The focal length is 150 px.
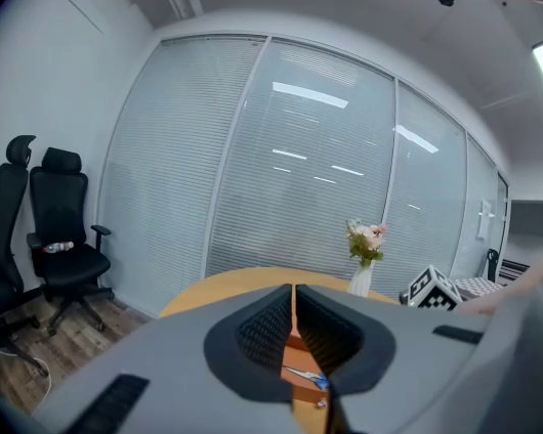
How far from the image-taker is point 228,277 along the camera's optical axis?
2.168 ft

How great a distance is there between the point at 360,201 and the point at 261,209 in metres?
0.636

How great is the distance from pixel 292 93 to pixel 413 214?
49.15 inches

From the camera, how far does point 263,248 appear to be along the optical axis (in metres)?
0.948

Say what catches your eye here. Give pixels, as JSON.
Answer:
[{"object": "scissors", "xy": [312, 377]}]

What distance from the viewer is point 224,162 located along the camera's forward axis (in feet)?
2.914

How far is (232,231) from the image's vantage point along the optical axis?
37.22 inches

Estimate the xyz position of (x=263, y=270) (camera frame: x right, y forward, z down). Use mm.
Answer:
(-44, 815, 290)

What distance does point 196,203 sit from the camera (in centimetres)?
92.5

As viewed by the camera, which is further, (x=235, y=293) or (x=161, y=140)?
(x=161, y=140)

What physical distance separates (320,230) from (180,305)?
2.625 ft

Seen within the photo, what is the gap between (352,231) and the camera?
0.450 m

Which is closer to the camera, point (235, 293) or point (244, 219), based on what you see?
point (235, 293)

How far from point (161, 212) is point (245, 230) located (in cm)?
59.1

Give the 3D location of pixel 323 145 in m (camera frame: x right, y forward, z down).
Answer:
(0.320, 0.882, -0.450)

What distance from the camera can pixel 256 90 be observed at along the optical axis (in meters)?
0.855

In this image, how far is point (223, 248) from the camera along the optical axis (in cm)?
95.7
